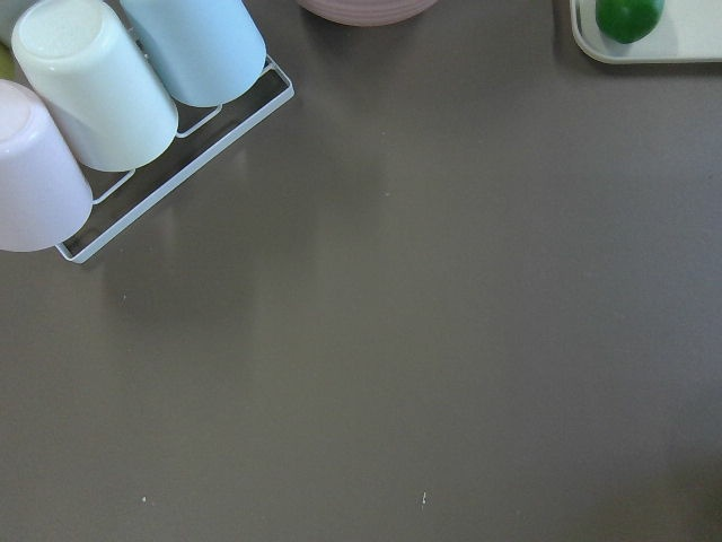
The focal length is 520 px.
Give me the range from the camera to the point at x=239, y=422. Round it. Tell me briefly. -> It's 40 cm away.
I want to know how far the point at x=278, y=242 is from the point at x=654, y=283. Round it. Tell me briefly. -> roughly 30 cm
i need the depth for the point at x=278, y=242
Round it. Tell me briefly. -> I'd say 42 cm.
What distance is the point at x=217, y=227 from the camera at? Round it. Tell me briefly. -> It's about 42 cm away.
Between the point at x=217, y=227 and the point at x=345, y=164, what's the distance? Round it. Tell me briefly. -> ~12 cm
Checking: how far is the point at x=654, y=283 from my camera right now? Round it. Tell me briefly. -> It's roughly 41 cm from the lens.
